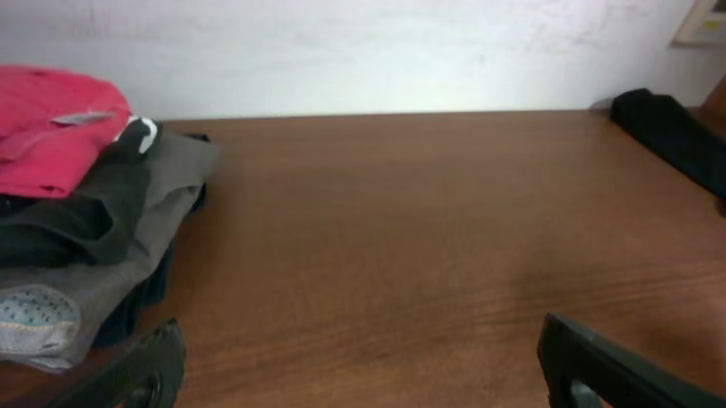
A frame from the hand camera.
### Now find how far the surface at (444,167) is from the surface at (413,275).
21.2 centimeters

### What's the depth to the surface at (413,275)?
36.0 centimeters

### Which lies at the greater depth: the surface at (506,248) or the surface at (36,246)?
the surface at (506,248)

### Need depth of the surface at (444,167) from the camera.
52.1 centimeters

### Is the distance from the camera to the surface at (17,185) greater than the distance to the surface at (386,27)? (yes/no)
no

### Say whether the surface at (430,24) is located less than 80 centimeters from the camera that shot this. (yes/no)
yes

